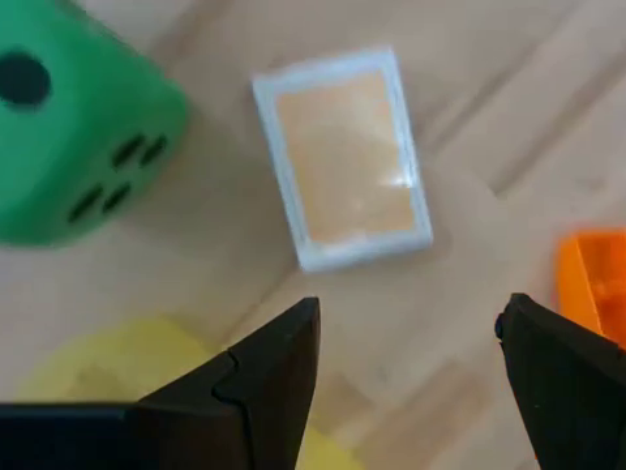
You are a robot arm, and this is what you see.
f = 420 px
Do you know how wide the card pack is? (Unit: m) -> about 0.066m
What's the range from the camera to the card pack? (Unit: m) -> about 0.195m
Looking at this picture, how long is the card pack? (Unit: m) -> about 0.094m
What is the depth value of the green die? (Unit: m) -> about 0.124m
